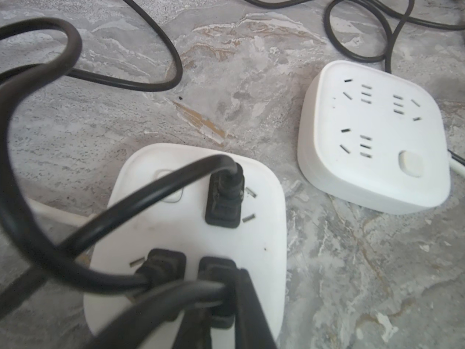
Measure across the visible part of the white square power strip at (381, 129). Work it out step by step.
Actual size ≈ 9.7 cm
Edge pixels: (358, 204), (398, 77)
Size in pixels = sqrt((398 - 358)^2 + (204 - 77)^2) = 133 px
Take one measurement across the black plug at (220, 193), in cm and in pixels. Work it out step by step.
Actual size ≈ 1.8 cm
Edge pixels: (208, 192), (243, 197)
Size in pixels = sqrt((243 - 208)^2 + (197 - 192)^2) = 35 px
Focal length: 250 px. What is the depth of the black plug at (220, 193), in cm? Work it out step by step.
Distance = focal length * actual size / size in pixels = 250 * 1.8 / 35 = 12.9 cm
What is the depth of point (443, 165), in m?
0.16
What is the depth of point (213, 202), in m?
0.12
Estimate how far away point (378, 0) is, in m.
0.27
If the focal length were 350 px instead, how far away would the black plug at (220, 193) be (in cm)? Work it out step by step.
Distance = focal length * actual size / size in pixels = 350 * 1.8 / 35 = 18.0 cm
